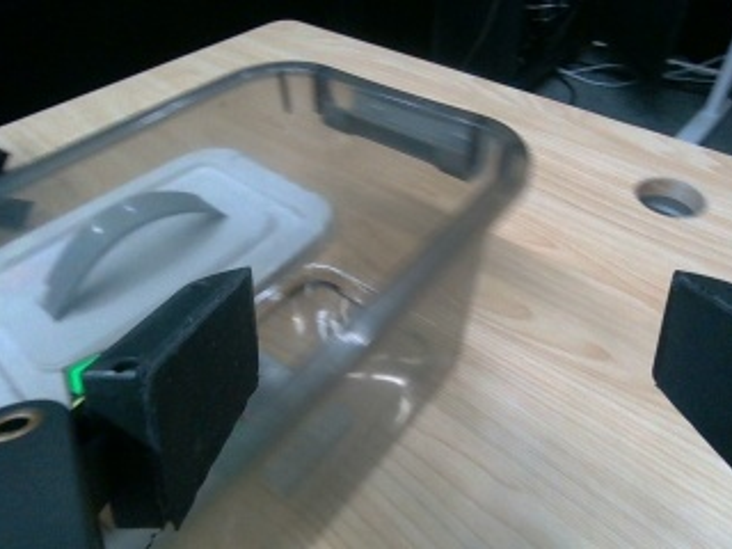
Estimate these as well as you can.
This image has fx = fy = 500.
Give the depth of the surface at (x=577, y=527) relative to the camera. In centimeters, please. Close to 20.8 centimeters.
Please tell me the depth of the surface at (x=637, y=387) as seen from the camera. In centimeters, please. Estimated at 25.0 centimeters.
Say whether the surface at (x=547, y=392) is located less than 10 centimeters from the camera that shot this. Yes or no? No.
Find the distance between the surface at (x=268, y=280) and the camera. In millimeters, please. Roughly 330 millimeters from the viewpoint.
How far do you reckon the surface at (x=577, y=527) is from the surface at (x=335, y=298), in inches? They're about 7.1 inches apart.
